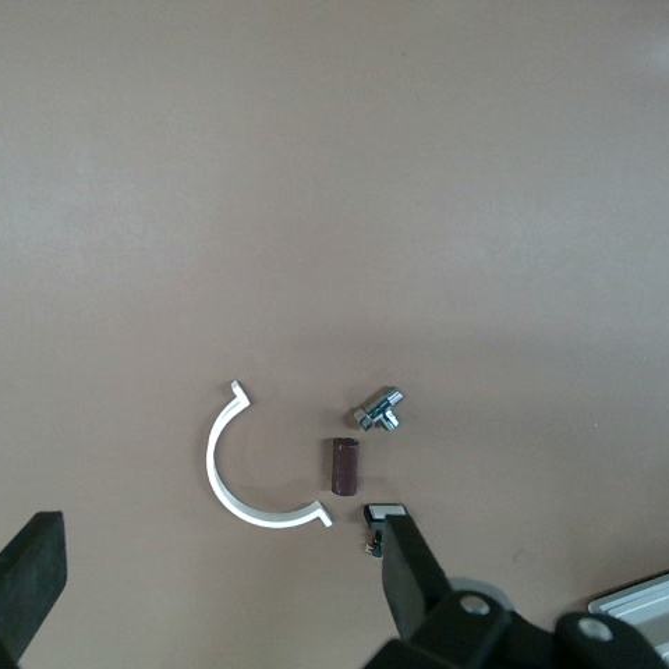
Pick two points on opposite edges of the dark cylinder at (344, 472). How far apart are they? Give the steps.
True size ≈ 6.5 cm
Edges: (344, 495), (346, 438)
Size in the image = √((346 - 344)² + (495 - 438)²) = 57 px
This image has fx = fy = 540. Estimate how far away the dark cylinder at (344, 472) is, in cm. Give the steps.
Depth = focal length · true size / size in the image = 540 · 6.5 / 57 = 61.6 cm
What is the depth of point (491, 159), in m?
0.600
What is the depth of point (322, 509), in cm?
62.7
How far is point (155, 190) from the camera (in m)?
0.587
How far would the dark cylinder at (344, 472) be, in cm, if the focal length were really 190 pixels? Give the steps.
Depth = focal length · true size / size in the image = 190 · 6.5 / 57 = 21.7 cm
